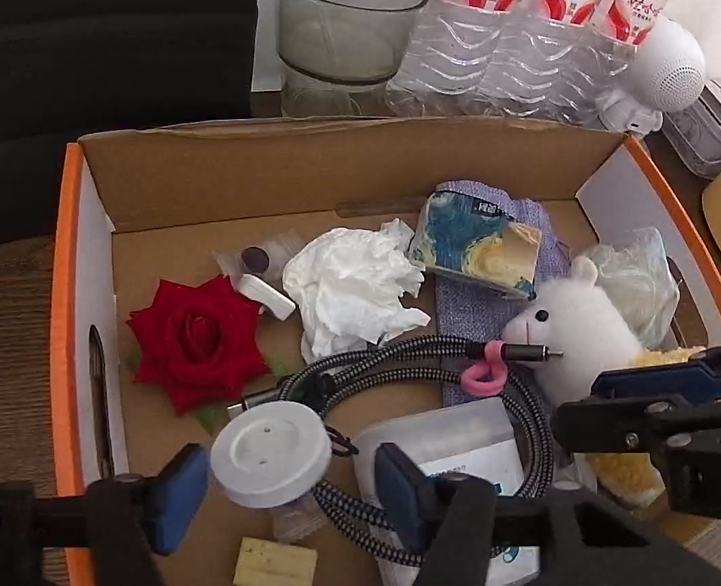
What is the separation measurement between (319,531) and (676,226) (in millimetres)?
265

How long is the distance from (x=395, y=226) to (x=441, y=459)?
0.134 metres

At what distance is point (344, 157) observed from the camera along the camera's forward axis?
253mm

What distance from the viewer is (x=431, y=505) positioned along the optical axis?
0.314 ft

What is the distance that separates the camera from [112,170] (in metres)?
0.211

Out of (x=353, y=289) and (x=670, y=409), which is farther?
(x=353, y=289)

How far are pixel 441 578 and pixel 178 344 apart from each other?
0.164m

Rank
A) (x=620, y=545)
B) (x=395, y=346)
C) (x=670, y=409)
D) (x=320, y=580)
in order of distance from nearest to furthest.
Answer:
(x=620, y=545)
(x=670, y=409)
(x=320, y=580)
(x=395, y=346)

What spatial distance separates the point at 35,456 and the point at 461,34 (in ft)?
1.063

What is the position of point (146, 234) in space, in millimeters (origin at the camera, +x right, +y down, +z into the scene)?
(-112, -32, 252)

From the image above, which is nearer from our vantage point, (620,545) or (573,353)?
(620,545)

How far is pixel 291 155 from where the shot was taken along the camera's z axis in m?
0.241

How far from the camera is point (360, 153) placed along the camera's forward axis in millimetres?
253

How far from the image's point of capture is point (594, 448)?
16.7 centimetres

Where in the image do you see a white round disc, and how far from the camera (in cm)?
(269, 455), 14.5 cm

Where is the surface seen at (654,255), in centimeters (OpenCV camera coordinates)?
(15.4, -2.1, 23.4)

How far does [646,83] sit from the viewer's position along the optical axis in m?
0.337

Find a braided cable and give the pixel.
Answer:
[403, 351]

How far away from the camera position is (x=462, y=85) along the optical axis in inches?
12.56

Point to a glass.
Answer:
(343,21)
